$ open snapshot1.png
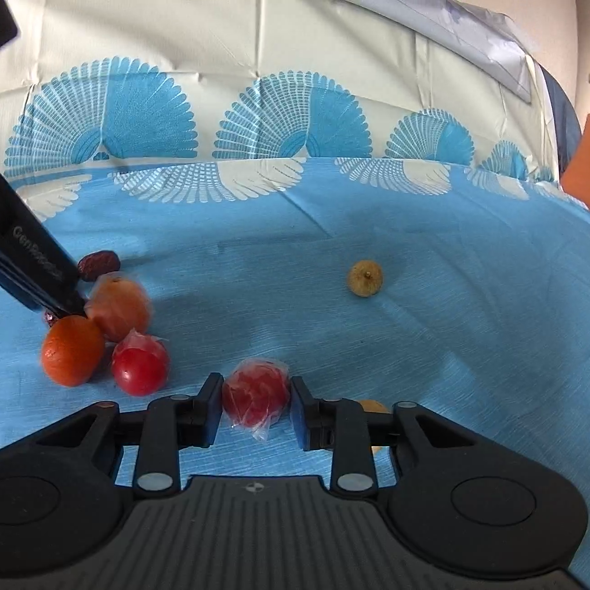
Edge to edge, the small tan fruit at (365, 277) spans 2.6 centimetres.
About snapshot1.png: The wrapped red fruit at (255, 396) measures 2.4 centimetres across.
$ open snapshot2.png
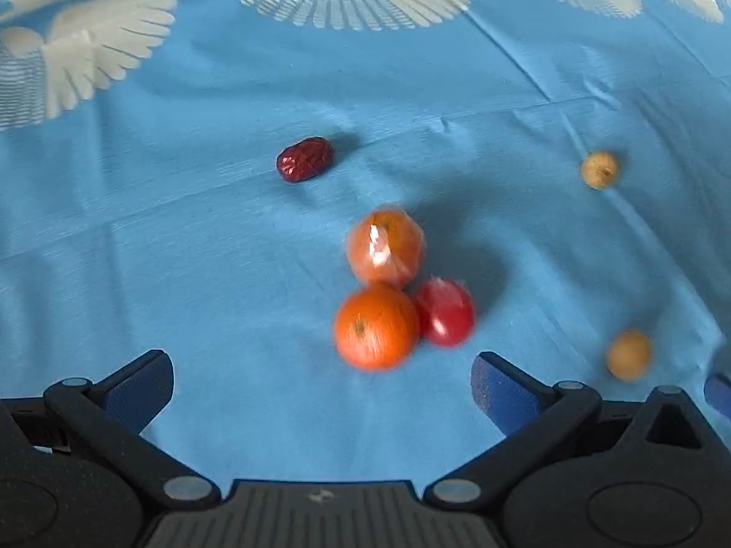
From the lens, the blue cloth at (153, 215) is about 24.0 centimetres away.
